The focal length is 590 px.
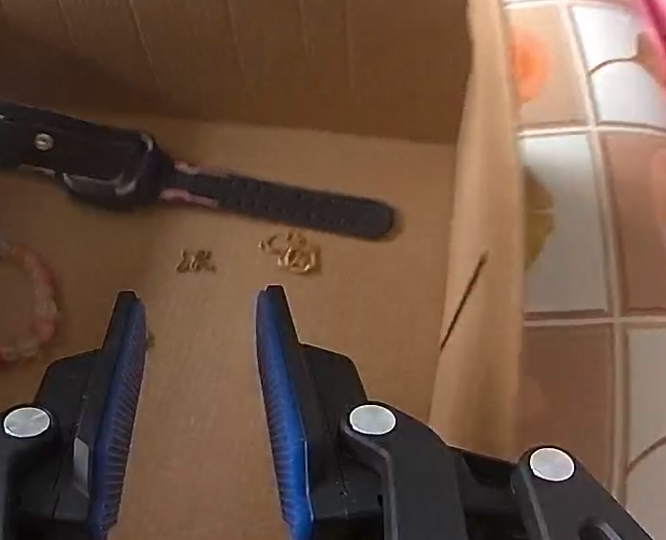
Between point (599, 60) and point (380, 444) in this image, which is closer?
point (380, 444)

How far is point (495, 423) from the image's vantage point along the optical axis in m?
0.119

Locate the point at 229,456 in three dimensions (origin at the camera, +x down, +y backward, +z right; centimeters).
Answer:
(7.4, -22.1, -3.7)

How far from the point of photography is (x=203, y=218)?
0.874ft

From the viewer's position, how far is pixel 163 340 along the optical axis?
0.791ft

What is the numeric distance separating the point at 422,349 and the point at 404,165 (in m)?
0.091

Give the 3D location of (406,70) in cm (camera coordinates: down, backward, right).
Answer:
(-8.4, -24.2, 3.4)

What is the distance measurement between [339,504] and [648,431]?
0.182 meters

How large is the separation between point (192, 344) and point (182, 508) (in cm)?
7.0

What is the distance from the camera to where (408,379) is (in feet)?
0.765

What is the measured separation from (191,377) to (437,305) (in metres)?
0.105

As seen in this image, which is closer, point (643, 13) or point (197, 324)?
point (197, 324)

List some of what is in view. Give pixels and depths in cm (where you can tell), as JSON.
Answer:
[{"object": "tile-patterned cloth", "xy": [608, 208], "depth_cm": 24.8}, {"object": "open cardboard box", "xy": [484, 150]}, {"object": "small charm", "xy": [195, 261], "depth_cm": 25.6}]

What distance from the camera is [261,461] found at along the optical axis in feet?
0.722

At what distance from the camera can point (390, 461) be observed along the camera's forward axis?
0.077 metres

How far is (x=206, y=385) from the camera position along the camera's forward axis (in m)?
0.233

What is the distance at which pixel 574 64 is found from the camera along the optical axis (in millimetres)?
288
